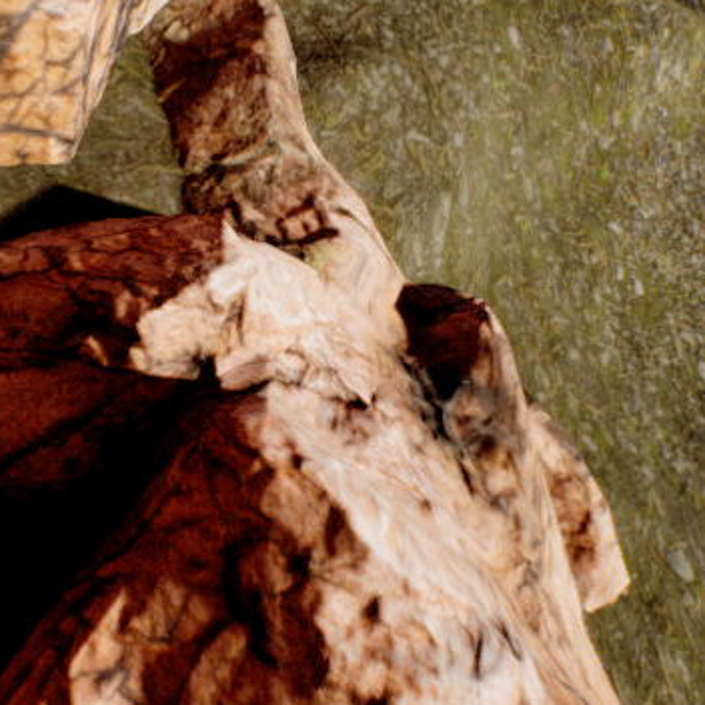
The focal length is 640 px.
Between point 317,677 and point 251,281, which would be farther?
point 251,281

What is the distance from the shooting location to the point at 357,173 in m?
21.3

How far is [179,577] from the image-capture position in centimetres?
944

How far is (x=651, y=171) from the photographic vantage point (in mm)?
39848

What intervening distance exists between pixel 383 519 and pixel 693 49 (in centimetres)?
4921

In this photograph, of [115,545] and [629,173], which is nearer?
[115,545]

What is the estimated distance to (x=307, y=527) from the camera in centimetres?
916

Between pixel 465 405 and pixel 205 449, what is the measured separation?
34.6 feet

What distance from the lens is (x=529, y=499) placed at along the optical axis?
17.8 metres

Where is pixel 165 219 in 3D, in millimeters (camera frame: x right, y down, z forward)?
(-4341, -3088, 14327)

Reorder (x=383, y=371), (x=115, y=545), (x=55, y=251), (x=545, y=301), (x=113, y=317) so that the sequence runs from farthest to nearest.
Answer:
1. (x=545, y=301)
2. (x=383, y=371)
3. (x=55, y=251)
4. (x=113, y=317)
5. (x=115, y=545)

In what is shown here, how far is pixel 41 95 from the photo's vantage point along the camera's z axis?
44.6 feet

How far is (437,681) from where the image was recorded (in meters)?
9.44

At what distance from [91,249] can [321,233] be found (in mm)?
6512

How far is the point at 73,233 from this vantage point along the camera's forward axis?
45.7 feet

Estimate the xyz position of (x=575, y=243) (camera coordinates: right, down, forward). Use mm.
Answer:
(11009, -5538, 32409)

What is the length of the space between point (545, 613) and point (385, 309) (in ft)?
30.4

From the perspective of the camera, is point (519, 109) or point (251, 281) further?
point (519, 109)

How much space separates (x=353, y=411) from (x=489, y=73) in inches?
765

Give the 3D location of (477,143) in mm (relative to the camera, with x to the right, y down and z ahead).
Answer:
(5014, -8586, 25977)

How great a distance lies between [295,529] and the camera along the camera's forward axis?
9.16 metres

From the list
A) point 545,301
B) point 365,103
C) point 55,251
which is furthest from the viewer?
point 545,301

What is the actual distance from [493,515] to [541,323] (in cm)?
1332
